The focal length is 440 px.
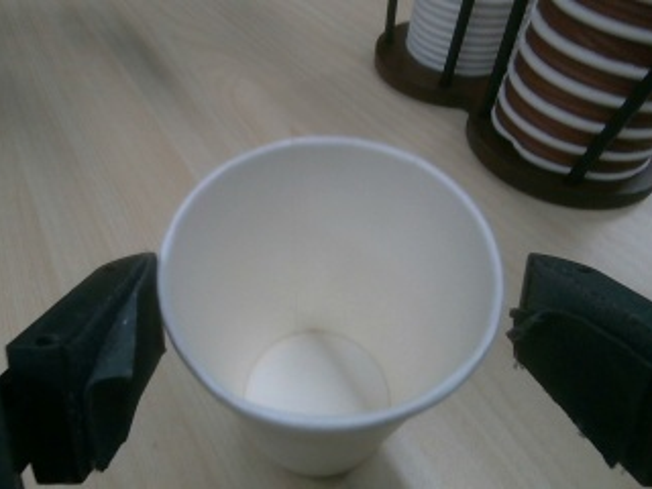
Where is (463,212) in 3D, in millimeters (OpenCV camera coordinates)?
(33, -8, 111)

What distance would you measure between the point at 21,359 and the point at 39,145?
246mm

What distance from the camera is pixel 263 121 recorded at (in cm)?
27.7

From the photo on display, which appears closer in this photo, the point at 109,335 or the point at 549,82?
the point at 109,335

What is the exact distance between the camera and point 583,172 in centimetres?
22.3

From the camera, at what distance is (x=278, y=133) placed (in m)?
0.269

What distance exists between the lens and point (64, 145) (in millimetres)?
254

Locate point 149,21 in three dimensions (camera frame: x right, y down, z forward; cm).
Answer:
(-14.7, -18.6, 35.7)

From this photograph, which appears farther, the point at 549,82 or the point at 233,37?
the point at 233,37

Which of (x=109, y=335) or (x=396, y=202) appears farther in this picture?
(x=396, y=202)

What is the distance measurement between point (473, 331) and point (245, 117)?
232 millimetres

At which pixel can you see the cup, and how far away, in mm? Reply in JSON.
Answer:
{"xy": [329, 306], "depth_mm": 169}

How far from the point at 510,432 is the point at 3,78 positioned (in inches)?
14.73

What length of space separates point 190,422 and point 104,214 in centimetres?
12.0

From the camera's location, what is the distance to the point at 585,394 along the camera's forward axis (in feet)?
0.264

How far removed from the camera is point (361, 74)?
317mm

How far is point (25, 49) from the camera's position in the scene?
32.3 cm

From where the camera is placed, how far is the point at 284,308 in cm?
16.5
